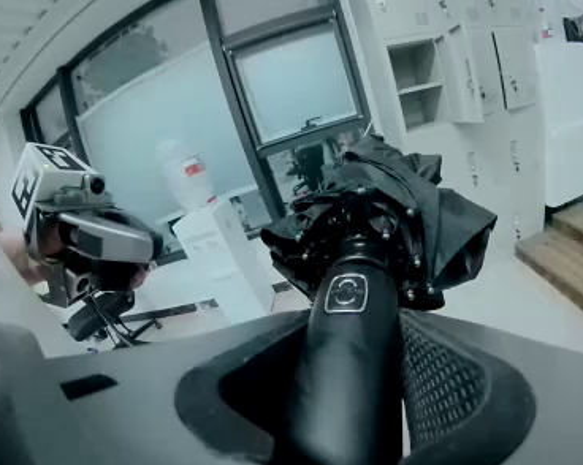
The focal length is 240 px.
For this image, is the spot at (499, 98) less than 200 centimeters away from the camera? (Y/N)
Y
For this image, is the spot at (233, 73) less than 200 centimeters away from the camera? (Y/N)
Y
For this image, is the spot at (395, 117) less than 44 centimeters away from the camera? (Y/N)
N
For this image, is the spot at (469, 117) less than 170 centimeters away from the camera? (Y/N)
Y
For this image, is the spot at (526, 244) less than 53 centimeters away from the camera? (Y/N)
N
